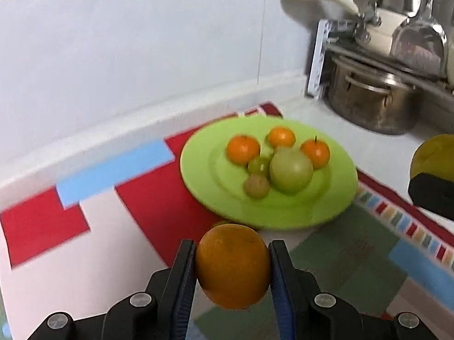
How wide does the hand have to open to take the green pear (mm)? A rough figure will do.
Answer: 49
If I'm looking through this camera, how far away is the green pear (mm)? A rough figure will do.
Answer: 296
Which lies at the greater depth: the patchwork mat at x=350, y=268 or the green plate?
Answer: green plate
